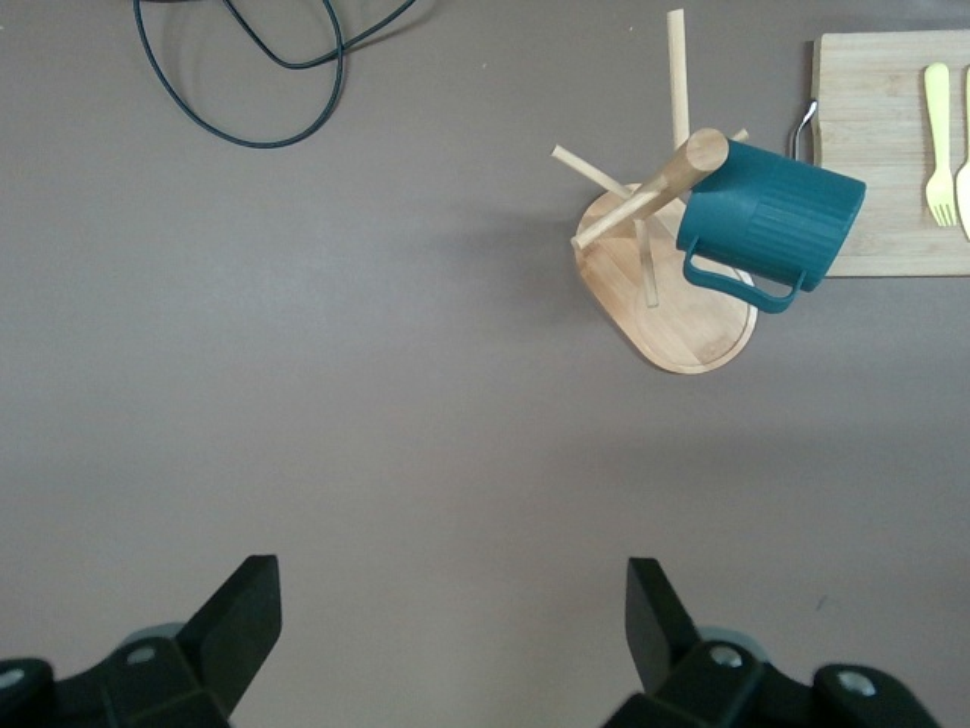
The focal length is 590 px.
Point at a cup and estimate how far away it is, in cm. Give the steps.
Pixel: (773, 216)
Opposite edges: (690, 199), (836, 255)
Apparent span = sqrt((836 - 690)^2 + (255 - 199)^2) = 156 px
True span ≈ 9.5 cm
Depth = focal length * true span / apparent span = 590 * 9.5 / 156 = 35.9 cm
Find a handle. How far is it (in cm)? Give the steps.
Pixel: (937, 75)
Opposite edges: (937, 62), (937, 167)
Apparent span = 167 - 62 = 105 px
True span ≈ 10.0 cm
Depth = focal length * true span / apparent span = 590 * 10.0 / 105 = 56.2 cm
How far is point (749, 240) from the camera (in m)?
0.377
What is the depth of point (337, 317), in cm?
64.0
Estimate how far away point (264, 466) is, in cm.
65.7
